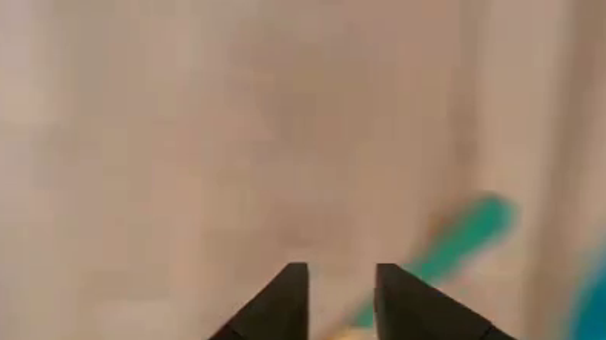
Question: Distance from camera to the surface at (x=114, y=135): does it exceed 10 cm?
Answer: Yep.

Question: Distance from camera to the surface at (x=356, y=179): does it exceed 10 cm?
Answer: Yep.

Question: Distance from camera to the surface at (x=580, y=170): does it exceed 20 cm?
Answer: Yep.

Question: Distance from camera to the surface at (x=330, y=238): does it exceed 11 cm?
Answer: Yep.

